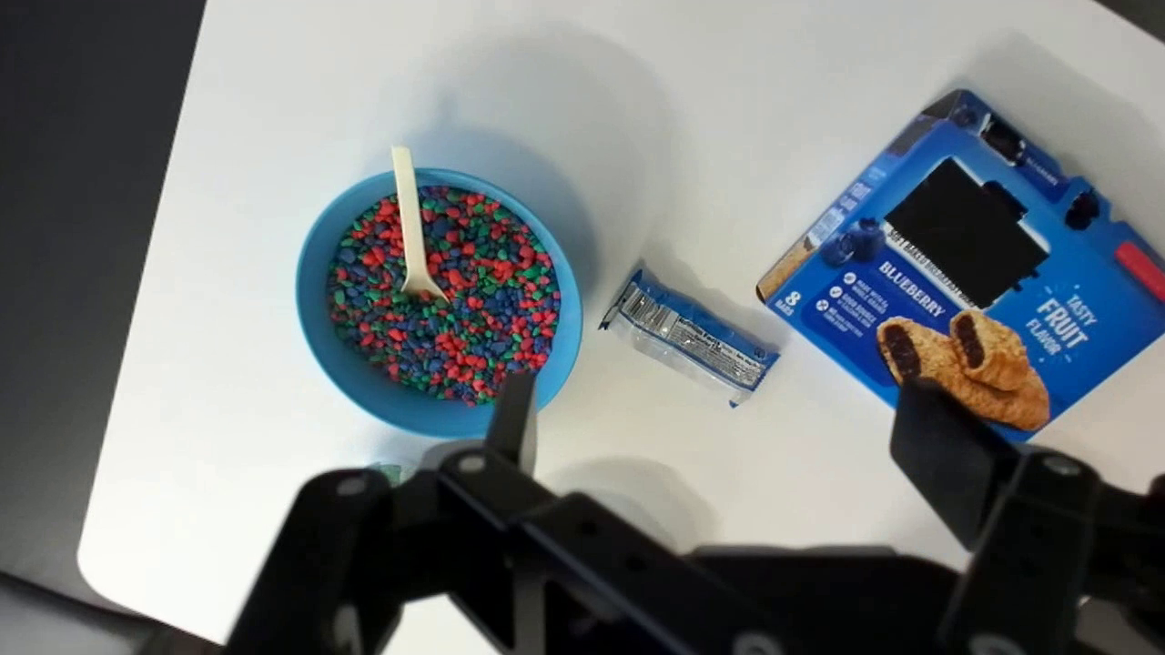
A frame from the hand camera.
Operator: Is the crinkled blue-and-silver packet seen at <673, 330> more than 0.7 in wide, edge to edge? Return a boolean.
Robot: True
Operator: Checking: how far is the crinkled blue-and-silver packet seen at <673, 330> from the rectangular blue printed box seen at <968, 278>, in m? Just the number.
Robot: 0.178
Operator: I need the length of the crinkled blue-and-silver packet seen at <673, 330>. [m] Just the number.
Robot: 0.115
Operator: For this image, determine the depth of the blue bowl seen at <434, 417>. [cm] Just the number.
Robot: 44.8
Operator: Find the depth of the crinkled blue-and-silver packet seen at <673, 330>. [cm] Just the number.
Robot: 44.5
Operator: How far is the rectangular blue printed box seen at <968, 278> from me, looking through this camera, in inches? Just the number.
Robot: 15.6
